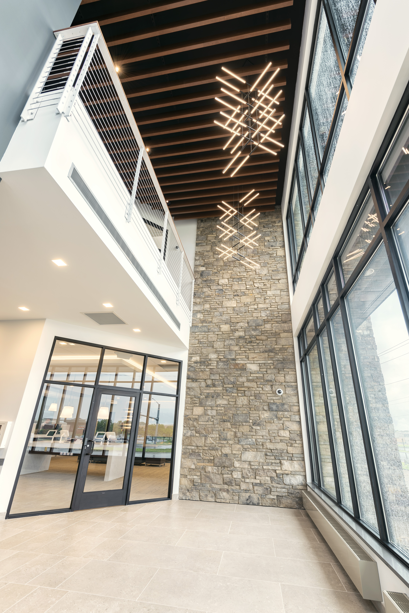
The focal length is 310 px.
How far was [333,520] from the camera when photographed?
398 cm

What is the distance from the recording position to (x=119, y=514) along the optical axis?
5.48 metres

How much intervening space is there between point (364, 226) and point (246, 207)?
669 cm

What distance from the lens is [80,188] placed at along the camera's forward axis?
3.10 m

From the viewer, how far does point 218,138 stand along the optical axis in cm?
738

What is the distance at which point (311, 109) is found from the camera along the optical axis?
5152 mm

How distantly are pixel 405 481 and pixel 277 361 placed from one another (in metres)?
5.27

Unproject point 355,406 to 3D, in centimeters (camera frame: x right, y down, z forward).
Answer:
(175, 116, 355)

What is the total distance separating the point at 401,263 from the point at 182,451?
654 cm

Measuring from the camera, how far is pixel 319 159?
476cm

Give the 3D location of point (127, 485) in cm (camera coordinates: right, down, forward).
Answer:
(-157, 366, 628)

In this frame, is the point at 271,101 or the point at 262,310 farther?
the point at 262,310

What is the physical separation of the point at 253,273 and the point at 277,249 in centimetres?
102

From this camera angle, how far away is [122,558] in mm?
3602

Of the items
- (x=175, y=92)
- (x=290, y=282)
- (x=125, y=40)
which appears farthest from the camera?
(x=290, y=282)

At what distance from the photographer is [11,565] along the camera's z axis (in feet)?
10.9

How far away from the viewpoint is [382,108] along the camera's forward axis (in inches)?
89.7

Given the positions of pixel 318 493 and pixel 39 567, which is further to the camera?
pixel 318 493

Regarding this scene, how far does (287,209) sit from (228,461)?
6581 mm

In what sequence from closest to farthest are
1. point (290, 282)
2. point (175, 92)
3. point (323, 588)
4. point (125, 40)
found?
point (323, 588)
point (125, 40)
point (175, 92)
point (290, 282)

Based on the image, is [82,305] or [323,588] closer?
[323,588]

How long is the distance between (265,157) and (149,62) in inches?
130

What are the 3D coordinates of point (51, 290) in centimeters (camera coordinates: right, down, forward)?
(-244, -25, 488)
